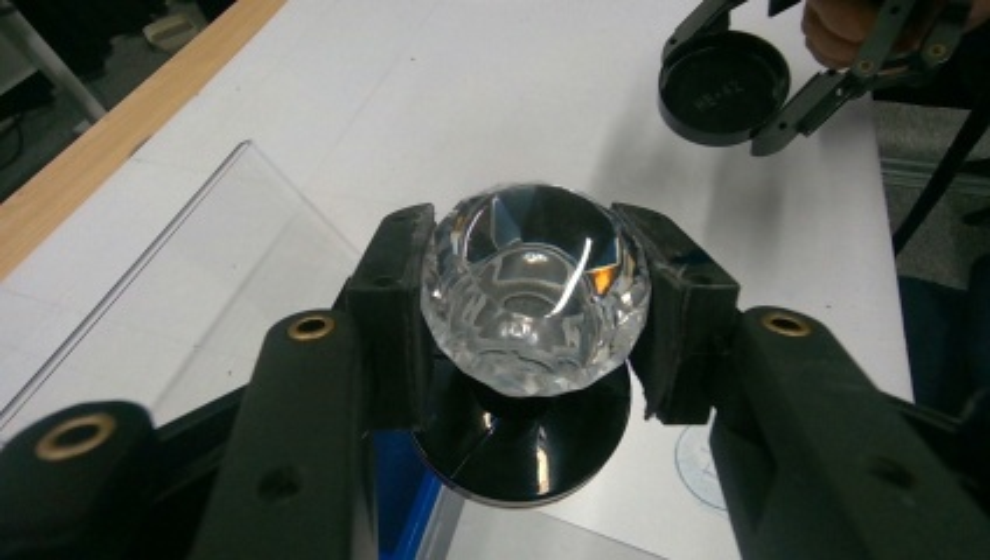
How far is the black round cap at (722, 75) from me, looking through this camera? about 22.2 centimeters
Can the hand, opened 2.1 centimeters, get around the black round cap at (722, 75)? no
